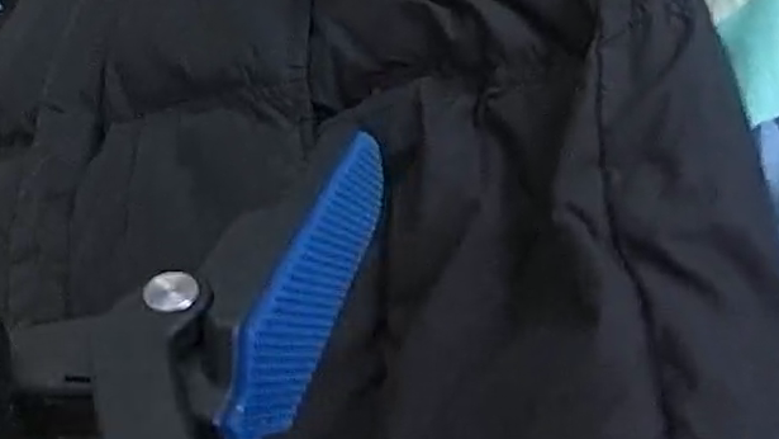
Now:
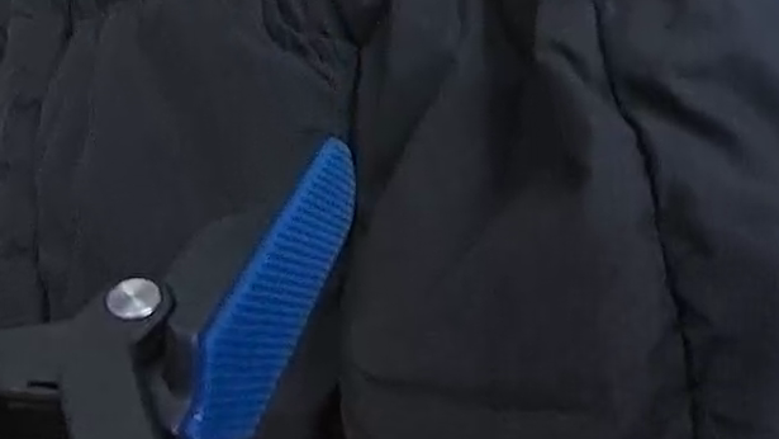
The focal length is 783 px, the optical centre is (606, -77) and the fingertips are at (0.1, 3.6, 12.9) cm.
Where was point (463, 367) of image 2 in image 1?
out of view
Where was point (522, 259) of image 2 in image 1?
[540, 378]
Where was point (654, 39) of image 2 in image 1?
[651, 206]
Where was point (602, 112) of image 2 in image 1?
[608, 265]
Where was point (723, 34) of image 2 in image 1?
[708, 206]
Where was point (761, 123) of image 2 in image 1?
[737, 279]
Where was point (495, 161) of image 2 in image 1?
[513, 291]
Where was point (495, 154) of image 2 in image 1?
[512, 285]
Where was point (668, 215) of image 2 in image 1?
[660, 349]
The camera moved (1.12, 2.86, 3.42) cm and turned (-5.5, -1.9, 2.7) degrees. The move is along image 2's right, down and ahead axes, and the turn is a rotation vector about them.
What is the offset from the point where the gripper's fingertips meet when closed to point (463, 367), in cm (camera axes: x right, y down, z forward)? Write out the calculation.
Match in image 1: out of view, so can't triangulate
Depth by eye ≈ 13.8 cm
Right of the camera ≈ -2.9 cm
Down from the camera ≈ 9.0 cm
From the fingertips = (right, down, depth) - fingertips = (-2.9, 9.0, 13.8) - (0.1, 3.6, 12.9) = (-3.0, 5.4, 0.9) cm
Between the fingers? no
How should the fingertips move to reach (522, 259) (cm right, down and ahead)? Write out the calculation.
Match in image 1: (540, 378)
Lens distortion: large, but it mostly cancels out here
Without the rotation = (540, 378) rotated by (5.5, 1.9, -2.7) degrees = (587, 284)
Disparity in x = 587 - 522 = 65 px
Pixels from centre = 587 - 606 = -19 px
Depth = (focal length * move right - pixels from centre * move ahead) / disparity = (783 * 1.12 - (-19) * 3.42) / 65 = (876.96 - (-64.98)) / 65 = 941.94 / 65 = 14.5 cm
Right of the camera ≈ -1.7 cm
Down from the camera ≈ 6.7 cm
From the fingertips = (right, down, depth) - fingertips = (-1.7, 6.7, 14.5) - (0.1, 3.6, 12.9) = (-1.8, 3.1, 1.6) cm
Between the fingers? no
